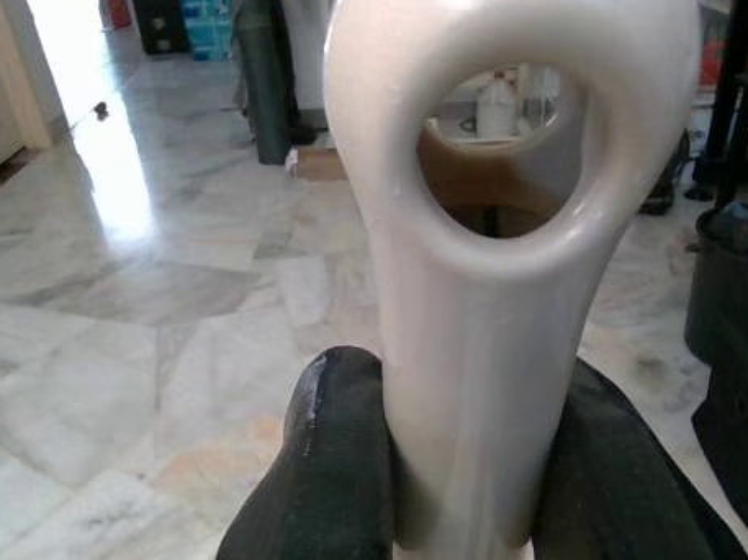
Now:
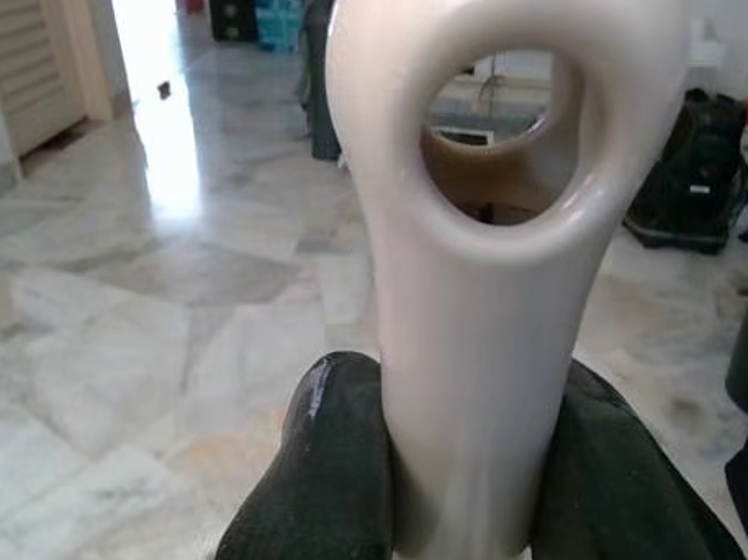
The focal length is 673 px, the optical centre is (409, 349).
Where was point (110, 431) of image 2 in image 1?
[89, 459]
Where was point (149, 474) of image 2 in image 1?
[134, 496]
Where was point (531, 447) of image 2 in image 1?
on the gripper
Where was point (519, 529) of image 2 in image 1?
on the gripper
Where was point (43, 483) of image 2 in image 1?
[28, 519]
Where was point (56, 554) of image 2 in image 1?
out of view
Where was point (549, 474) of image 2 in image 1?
on the gripper
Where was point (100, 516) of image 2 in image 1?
[90, 543]
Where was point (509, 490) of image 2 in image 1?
on the gripper
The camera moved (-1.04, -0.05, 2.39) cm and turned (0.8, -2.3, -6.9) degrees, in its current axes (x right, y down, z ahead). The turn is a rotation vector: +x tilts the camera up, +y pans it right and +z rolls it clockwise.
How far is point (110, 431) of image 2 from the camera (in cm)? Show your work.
In image 1: (89, 459)
Lens distortion: small
Without the rotation = (89, 459) rotated by (-0.8, 2.3, 6.9) degrees = (110, 430)
Parallax in y = 430 - 431 = -1 px, too small to triangulate
Estimated depth ~ 122.8 cm
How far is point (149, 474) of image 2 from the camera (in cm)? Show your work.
In image 1: (134, 496)
Lens distortion: small
Without the rotation = (134, 496) rotated by (-0.8, 2.3, 6.9) degrees = (148, 471)
Parallax in y = 471 - 474 = -3 px, too small to triangulate
Estimated depth ~ 114.7 cm
